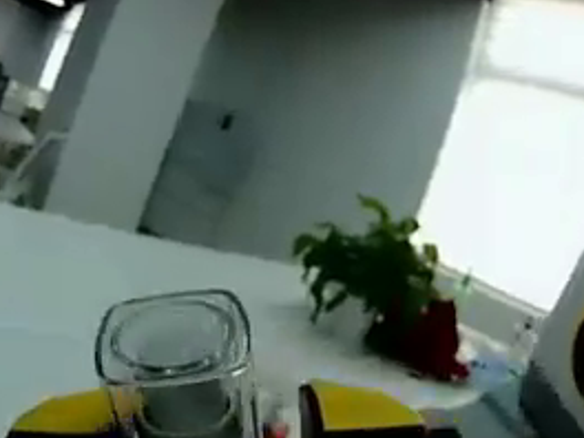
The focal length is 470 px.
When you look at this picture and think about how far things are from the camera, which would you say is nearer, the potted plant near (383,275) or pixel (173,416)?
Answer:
pixel (173,416)
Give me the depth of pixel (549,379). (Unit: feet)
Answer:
0.4
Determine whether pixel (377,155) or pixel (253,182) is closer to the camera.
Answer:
pixel (377,155)
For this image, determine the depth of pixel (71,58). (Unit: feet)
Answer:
9.3
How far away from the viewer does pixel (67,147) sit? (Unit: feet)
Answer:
8.8
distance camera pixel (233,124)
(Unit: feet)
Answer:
12.2
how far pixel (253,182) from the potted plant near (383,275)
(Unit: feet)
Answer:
8.1
